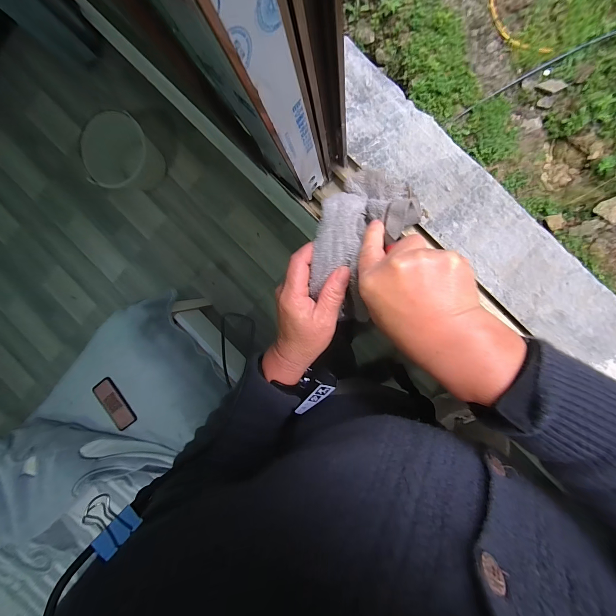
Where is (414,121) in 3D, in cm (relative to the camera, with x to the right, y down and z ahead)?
(11.6, -20.4, 31.7)

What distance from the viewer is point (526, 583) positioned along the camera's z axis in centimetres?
16.0

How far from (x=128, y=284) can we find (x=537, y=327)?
160.2 cm

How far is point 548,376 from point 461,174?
23.4 centimetres

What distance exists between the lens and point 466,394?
0.668 ft

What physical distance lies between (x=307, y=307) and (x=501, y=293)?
0.22m

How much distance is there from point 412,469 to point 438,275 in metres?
0.14

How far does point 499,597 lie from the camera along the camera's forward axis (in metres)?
0.15

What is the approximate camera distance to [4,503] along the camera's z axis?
0.83 meters

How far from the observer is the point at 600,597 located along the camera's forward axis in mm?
162

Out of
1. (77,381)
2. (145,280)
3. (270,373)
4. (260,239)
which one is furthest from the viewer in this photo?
(145,280)

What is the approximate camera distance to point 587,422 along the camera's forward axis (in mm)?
173

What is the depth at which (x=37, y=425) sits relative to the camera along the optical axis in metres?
0.90

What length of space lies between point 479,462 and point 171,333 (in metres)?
0.93

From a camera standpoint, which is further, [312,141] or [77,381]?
[77,381]

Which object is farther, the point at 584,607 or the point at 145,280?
the point at 145,280

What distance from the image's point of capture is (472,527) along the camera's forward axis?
0.590 ft

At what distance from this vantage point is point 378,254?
0.25 metres

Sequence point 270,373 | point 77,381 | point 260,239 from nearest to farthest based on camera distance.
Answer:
1. point 270,373
2. point 77,381
3. point 260,239

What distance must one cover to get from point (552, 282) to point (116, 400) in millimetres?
1061

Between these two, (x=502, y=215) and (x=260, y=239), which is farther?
(x=260, y=239)

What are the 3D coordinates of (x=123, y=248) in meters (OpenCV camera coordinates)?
(-0.931, -0.297, 1.457)

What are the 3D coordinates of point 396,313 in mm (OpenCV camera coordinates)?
(67, 4, 220)
